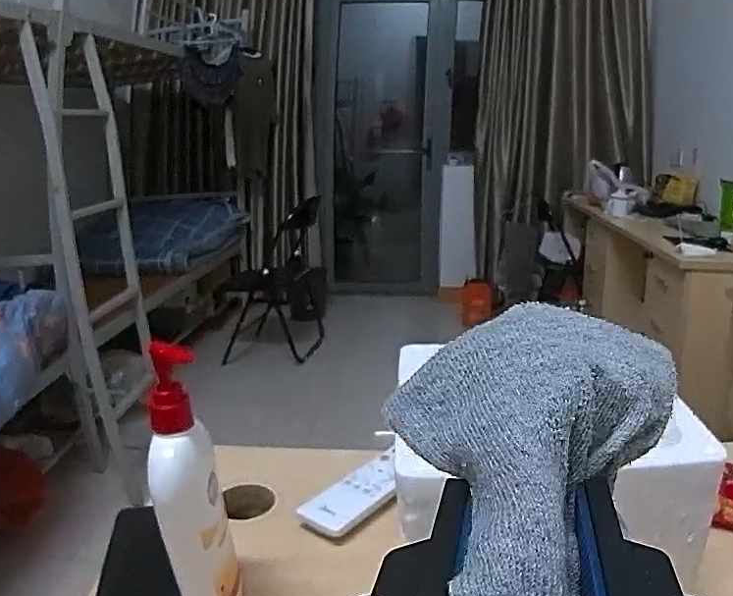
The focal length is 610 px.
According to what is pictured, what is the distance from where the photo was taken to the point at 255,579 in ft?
1.387

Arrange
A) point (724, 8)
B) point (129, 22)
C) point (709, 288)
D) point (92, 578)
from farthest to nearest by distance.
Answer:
point (129, 22) > point (724, 8) > point (709, 288) > point (92, 578)

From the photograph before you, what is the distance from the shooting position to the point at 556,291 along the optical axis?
3.062 metres

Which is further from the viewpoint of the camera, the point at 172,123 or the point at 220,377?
the point at 172,123

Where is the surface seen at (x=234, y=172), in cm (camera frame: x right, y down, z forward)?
(-80.3, -73.1, 346.9)

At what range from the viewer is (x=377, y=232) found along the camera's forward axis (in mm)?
3944

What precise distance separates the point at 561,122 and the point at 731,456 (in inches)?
128.30

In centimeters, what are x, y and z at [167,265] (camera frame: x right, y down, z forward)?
(-99.1, -16.6, 286.9)

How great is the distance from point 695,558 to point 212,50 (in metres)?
2.945

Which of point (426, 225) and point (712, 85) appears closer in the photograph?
point (712, 85)

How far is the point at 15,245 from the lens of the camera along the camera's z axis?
2.707 meters

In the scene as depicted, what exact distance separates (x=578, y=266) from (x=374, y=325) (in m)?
1.184

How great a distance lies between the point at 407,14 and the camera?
3.603 metres

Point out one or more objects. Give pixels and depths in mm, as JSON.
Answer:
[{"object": "grey knitted sock", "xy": [530, 424], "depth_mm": 107}, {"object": "black phone", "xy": [137, 576], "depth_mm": 406}, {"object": "white foam box", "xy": [667, 473], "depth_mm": 262}, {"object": "white lotion bottle", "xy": [191, 522], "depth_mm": 345}, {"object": "white remote", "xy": [353, 493], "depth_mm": 501}]

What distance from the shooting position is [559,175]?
11.499 ft

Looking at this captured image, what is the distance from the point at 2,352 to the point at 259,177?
8.464ft

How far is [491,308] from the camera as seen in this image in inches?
131.10

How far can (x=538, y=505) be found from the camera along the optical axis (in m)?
0.096
